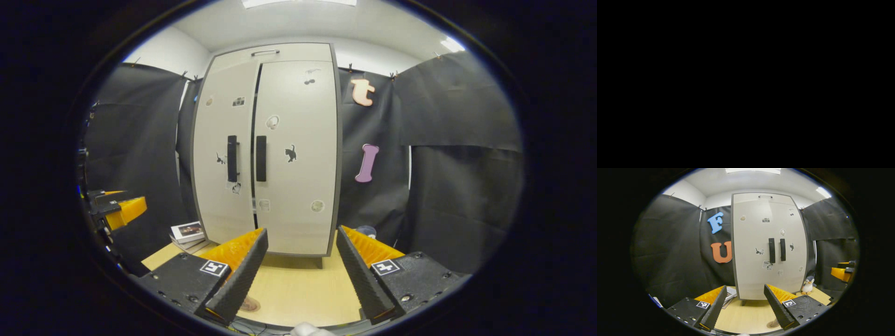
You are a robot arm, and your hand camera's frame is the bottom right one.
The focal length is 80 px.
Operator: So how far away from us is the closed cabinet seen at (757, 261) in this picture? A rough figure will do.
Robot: Somewhere near 42 cm.
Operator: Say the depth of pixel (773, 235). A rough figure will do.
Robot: Depth: 40 cm.
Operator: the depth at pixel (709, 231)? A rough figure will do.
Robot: Approximately 99 cm.
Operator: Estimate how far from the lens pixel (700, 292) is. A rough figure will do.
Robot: Maybe 78 cm.
